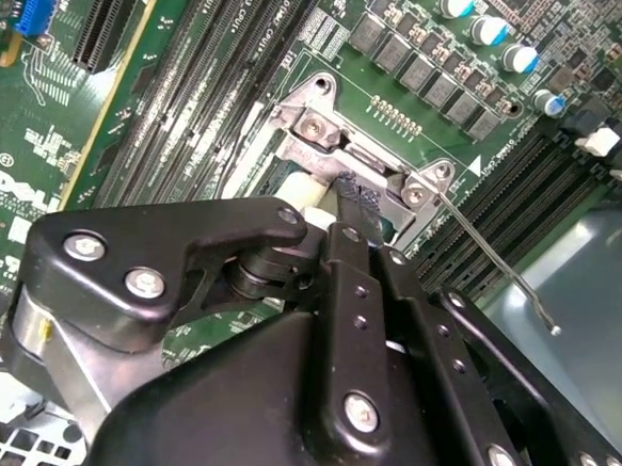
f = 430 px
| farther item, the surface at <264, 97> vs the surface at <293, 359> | the surface at <264, 97> |
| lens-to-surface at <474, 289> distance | 7.4 inches |
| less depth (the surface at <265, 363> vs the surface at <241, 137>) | the surface at <265, 363> |
